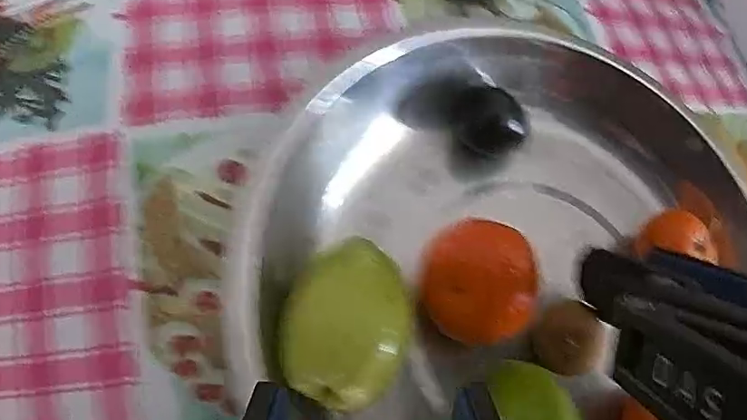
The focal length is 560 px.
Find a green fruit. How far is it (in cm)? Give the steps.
Pixel: (346, 322)
Edges: (311, 398), (383, 253)
Size in the image = √((383 - 311)² + (398 - 253)²) = 162 px
Real size ≈ 4.7 cm
Depth = focal length × real size / size in the image = 560 × 4.7 / 162 = 16.2 cm
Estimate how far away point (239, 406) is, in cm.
13.7
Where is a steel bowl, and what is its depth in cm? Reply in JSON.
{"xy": [366, 159], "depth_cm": 20.3}
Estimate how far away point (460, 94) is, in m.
0.217
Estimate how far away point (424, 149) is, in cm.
21.4
